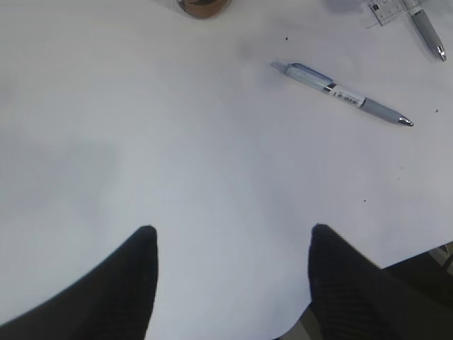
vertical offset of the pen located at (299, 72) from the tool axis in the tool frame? You'd move 2.8cm up.
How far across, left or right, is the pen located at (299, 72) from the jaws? 6.8cm right, more or less.
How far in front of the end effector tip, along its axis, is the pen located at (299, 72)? 25.3cm in the pointing direction.
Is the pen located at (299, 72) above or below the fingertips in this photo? The pen located at (299, 72) appears above the fingertips in the photo.
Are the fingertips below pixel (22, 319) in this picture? No.
